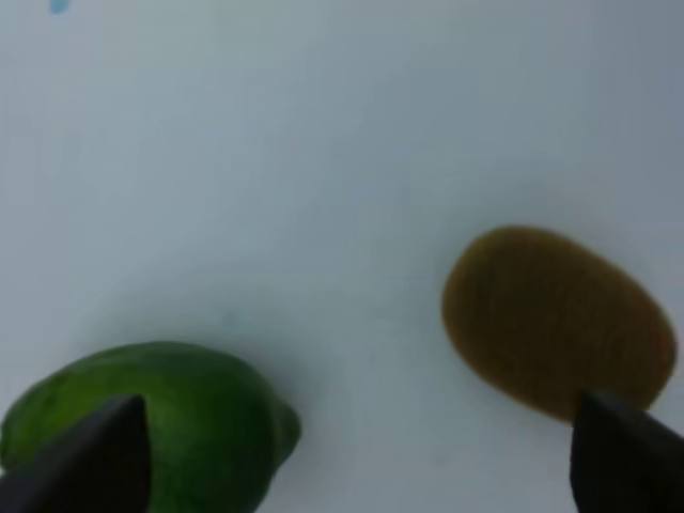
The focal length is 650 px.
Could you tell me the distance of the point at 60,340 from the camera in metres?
0.23

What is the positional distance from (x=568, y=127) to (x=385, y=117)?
0.225ft

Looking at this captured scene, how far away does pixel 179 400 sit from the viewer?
17.8 cm

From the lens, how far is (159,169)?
0.748ft

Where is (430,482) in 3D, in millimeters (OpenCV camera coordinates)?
(34, 88, 258)

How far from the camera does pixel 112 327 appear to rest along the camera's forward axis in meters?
0.23

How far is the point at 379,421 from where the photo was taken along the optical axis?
0.826ft

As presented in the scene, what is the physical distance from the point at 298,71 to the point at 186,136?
4.5 cm

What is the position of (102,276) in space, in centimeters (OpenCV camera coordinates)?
(-8.5, 0.6, 23.0)

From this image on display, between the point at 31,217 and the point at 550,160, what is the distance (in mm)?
187

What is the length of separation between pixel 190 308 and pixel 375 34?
11.7 cm

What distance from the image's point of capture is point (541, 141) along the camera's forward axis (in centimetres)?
24.2

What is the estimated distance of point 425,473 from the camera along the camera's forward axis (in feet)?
0.84

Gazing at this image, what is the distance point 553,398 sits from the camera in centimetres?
21.9

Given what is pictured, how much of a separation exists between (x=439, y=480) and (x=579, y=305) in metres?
0.09

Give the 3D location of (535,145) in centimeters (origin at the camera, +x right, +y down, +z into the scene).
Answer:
(7.1, -4.2, 24.2)

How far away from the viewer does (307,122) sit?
9.09 inches

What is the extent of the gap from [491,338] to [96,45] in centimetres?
16.3

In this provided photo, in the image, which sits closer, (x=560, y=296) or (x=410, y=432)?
(x=560, y=296)
